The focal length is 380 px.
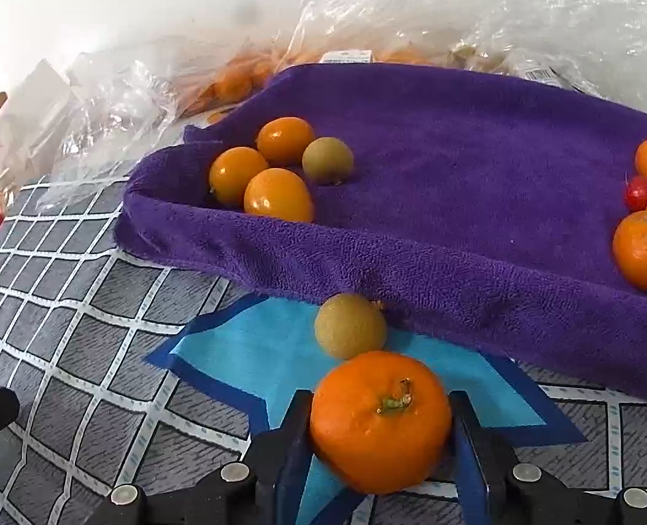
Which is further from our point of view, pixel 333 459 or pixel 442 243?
pixel 442 243

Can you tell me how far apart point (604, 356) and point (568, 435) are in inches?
1.19

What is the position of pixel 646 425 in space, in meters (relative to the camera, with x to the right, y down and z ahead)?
(0.114, 0.056, 0.089)

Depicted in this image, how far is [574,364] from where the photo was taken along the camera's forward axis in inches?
4.19

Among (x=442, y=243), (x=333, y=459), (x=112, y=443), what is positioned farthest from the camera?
(x=442, y=243)

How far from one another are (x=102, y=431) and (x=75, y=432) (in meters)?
0.018

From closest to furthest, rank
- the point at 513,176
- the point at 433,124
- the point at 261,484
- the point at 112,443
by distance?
the point at 261,484, the point at 112,443, the point at 513,176, the point at 433,124

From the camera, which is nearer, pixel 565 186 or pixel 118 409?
pixel 118 409

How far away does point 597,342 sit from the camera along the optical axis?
0.096 meters

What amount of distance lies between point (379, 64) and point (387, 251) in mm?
216

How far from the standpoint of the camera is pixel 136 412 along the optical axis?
0.133m

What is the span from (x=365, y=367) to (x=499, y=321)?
0.158 ft

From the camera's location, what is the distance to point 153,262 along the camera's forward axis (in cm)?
20.1

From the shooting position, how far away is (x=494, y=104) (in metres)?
0.240

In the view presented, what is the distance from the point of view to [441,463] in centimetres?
10.3

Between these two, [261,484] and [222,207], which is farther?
[222,207]

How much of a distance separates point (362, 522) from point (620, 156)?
0.881 feet

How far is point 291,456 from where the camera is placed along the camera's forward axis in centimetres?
8.2

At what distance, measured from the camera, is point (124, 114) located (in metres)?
0.313

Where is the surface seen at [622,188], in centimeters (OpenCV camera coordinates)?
(17.7, -5.1, 17.4)

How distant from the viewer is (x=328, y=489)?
4.09 inches

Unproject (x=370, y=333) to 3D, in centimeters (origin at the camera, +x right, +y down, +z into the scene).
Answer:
(1.6, 2.4, 12.5)

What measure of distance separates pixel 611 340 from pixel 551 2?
1.087 ft
